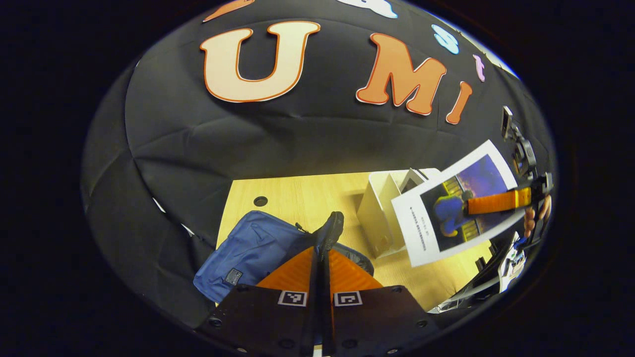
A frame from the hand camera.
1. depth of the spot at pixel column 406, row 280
Roughly 13.4 inches.
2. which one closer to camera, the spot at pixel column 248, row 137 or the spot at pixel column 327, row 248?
The spot at pixel column 327, row 248.
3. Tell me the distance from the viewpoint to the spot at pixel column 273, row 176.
Roughly 26.7 inches.
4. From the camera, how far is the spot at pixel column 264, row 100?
Roughly 15.3 inches.
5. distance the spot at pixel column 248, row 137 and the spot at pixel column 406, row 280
Roughly 29.3 inches.
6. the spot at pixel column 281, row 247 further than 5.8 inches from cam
Yes.
